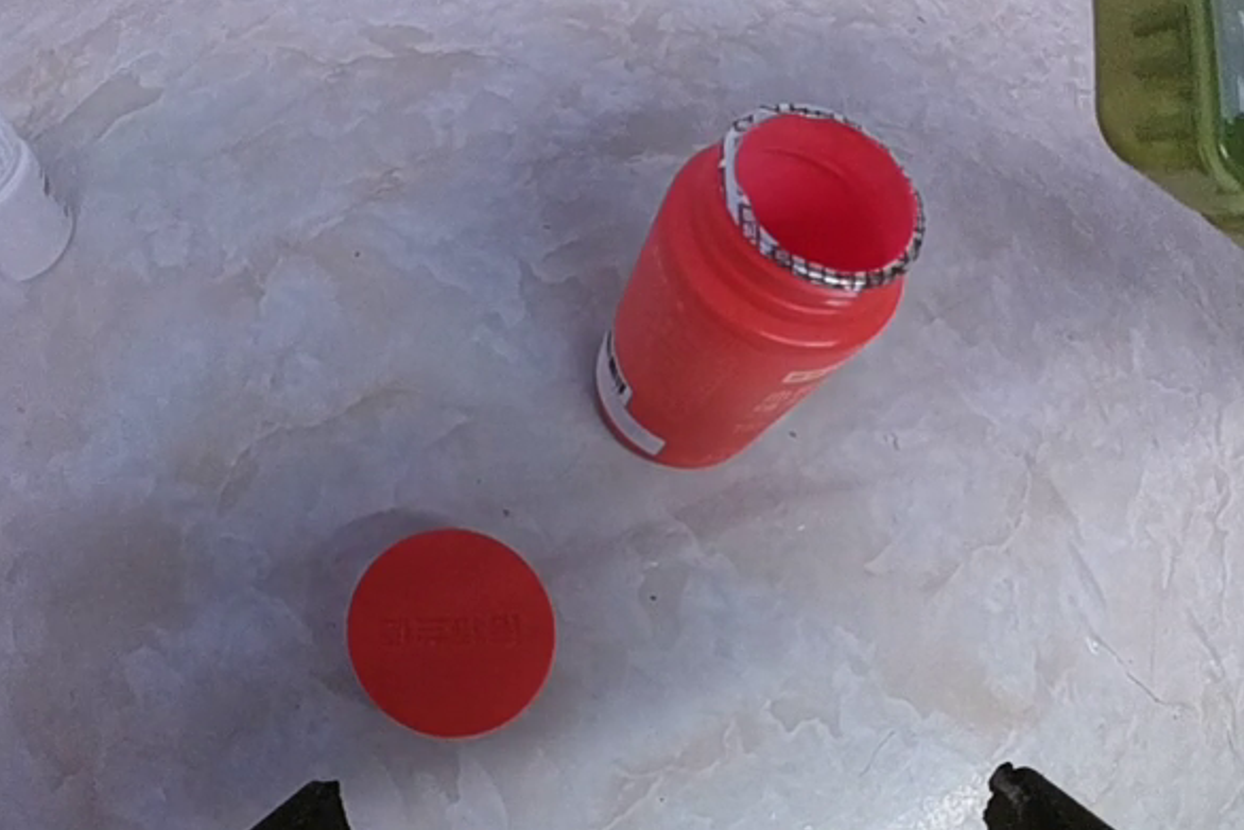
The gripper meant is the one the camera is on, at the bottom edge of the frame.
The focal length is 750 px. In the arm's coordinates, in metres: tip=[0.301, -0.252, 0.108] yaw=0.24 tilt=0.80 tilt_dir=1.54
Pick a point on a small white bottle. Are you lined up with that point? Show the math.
Small white bottle: at (24, 221)
Spot straight below the gripper: (567, 762)
Offset right in the picture ~ -0.178 m
Offset up in the picture ~ 0.140 m
Picture right, in the arm's axes = (cos(yaw), sin(yaw)) = (cos(0.24), sin(0.24)) = (0.971, 0.238)
Picture up, in the arm's axes = (-sin(yaw), cos(yaw)) = (-0.238, 0.971)
Move = offset right * picture right + offset up * picture up = -0.178 * (0.971, 0.238) + 0.140 * (-0.238, 0.971) = (-0.206, 0.094) m
Target = tip + move = (0.301, -0.252) + (-0.206, 0.094) = (0.095, -0.158) m
Distance to move = sqrt((-0.206)**2 + 0.094**2) = 0.226 m
Lined up (within 0.02 m)? 0.226 >= 0.02, so no
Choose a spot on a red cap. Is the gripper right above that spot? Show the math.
Red cap: at (448, 618)
Spot straight below the gripper: (567, 762)
Offset right in the picture ~ -0.031 m
Offset up in the picture ~ 0.036 m
Picture right, in the arm's axes = (cos(yaw), sin(yaw)) = (cos(0.24), sin(0.24)) = (0.971, 0.238)
Picture up, in the arm's axes = (-sin(yaw), cos(yaw)) = (-0.238, 0.971)
Move = offset right * picture right + offset up * picture up = -0.031 * (0.971, 0.238) + 0.036 * (-0.238, 0.971) = (-0.039, 0.028) m
Target = tip + move = (0.301, -0.252) + (-0.039, 0.028) = (0.262, -0.224) m
Distance to move = sqrt((-0.039)**2 + 0.028**2) = 0.048 m
Lined up (within 0.02 m)? 0.048 >= 0.02, so no
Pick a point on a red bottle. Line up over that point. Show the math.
Red bottle: at (782, 243)
Spot straight below the gripper: (567, 762)
Offset right in the picture ~ 0.024 m
Offset up in the picture ~ 0.096 m
Picture right, in the arm's axes = (cos(yaw), sin(yaw)) = (cos(0.24), sin(0.24)) = (0.971, 0.238)
Picture up, in the arm's axes = (-sin(yaw), cos(yaw)) = (-0.238, 0.971)
Move = offset right * picture right + offset up * picture up = 0.024 * (0.971, 0.238) + 0.096 * (-0.238, 0.971) = (0.000, 0.099) m
Target = tip + move = (0.301, -0.252) + (0.000, 0.099) = (0.301, -0.153) m
Distance to move = sqrt(0.000**2 + 0.099**2) = 0.099 m
Lined up before moving (within 0.02 m)? 0.099 >= 0.02, so no
